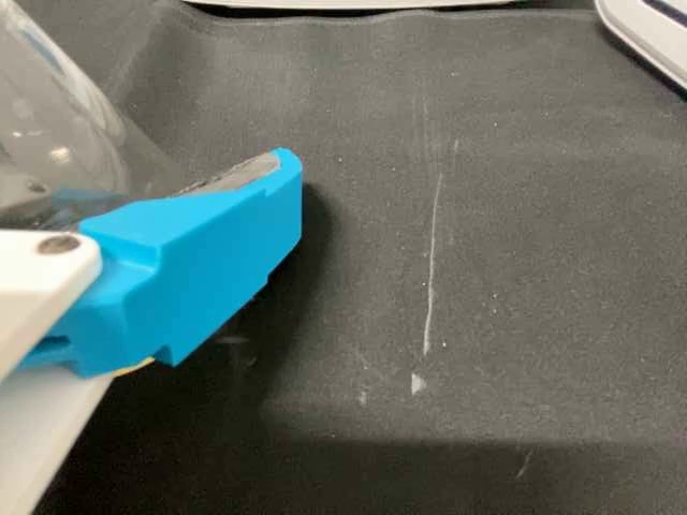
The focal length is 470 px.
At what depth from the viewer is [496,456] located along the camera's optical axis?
0.121 m

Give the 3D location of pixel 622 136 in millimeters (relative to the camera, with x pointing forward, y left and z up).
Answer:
(194, -114, 49)

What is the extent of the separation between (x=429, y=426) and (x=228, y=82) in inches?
7.66

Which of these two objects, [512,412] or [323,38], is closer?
[512,412]

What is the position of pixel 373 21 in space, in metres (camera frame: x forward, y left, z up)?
(0.273, -0.017, 0.136)

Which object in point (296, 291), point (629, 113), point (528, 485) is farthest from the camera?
point (629, 113)

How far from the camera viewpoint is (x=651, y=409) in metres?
0.126

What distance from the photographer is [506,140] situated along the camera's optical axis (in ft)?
0.643

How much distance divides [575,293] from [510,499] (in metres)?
0.067

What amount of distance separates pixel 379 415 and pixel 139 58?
0.229m

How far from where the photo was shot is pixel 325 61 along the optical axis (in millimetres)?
249

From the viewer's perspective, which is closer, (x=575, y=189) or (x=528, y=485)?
(x=528, y=485)

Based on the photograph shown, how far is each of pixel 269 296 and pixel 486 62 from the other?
0.555 feet

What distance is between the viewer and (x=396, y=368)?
0.137 meters

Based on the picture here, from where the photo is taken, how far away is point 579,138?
0.639 ft

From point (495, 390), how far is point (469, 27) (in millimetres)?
211

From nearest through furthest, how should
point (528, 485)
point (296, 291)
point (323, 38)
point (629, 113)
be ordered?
point (528, 485), point (296, 291), point (629, 113), point (323, 38)

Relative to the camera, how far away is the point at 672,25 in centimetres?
20.6

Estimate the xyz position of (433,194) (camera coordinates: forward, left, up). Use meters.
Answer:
(0.179, -0.034, 0.024)

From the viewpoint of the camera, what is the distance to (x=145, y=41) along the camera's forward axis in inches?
10.40

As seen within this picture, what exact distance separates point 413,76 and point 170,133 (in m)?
0.120

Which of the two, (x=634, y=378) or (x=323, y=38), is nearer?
(x=634, y=378)

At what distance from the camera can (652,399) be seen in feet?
0.417
